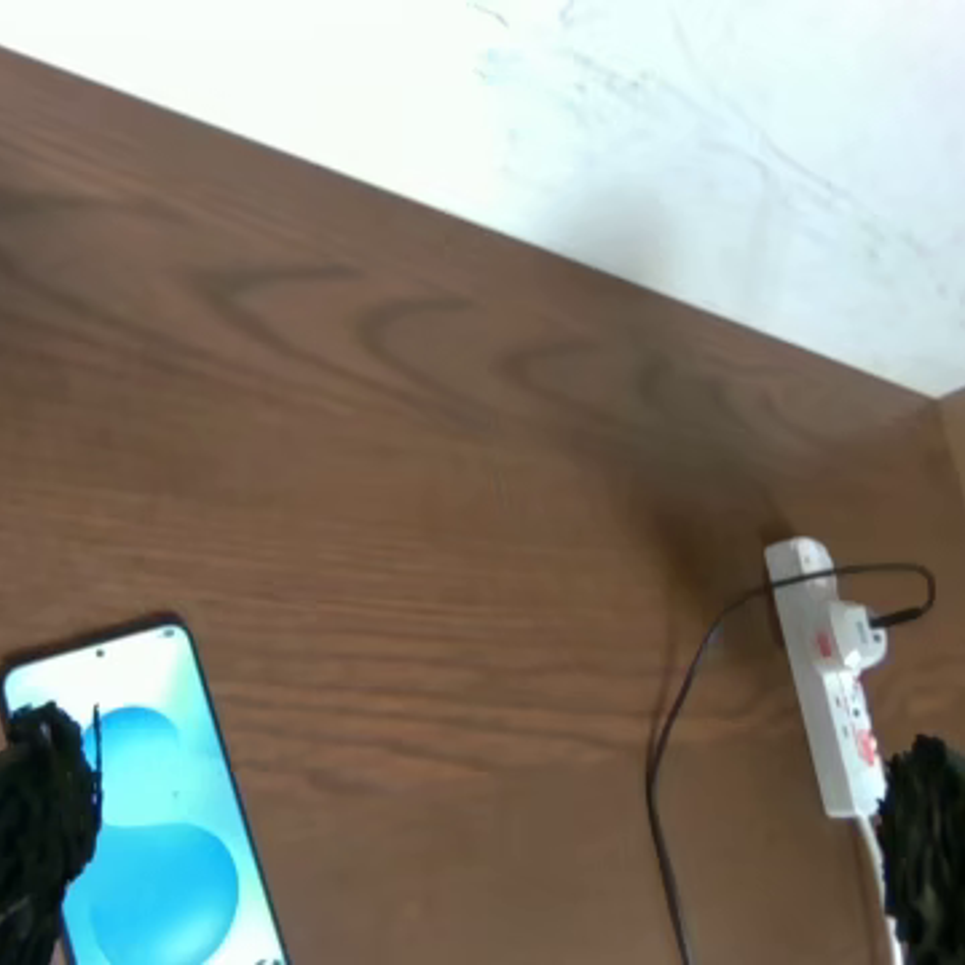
tool tip to the phone @ (x=170, y=907), distance please
Tell me briefly. -> Around 292 millimeters, I'd say.
